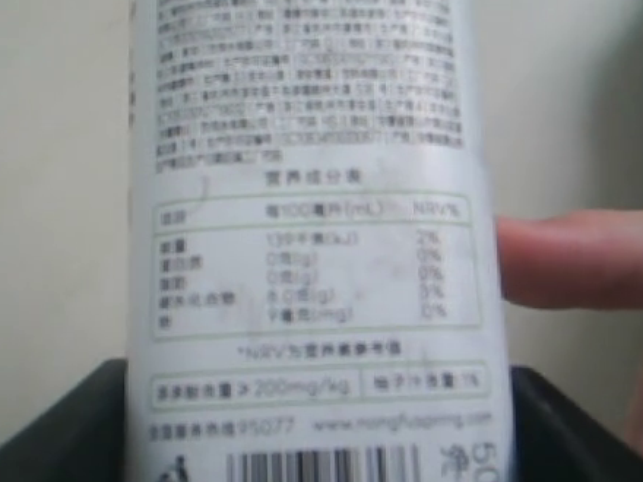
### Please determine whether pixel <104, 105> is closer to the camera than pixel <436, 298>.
No

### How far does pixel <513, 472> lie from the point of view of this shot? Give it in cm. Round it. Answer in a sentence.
Its depth is about 10 cm.

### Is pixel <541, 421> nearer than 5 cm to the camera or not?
No

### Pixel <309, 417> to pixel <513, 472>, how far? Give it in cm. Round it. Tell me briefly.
Around 3 cm.

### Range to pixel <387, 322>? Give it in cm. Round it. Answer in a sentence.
It's roughly 10 cm from the lens.

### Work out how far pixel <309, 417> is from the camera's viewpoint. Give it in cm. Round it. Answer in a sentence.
Its depth is about 10 cm.

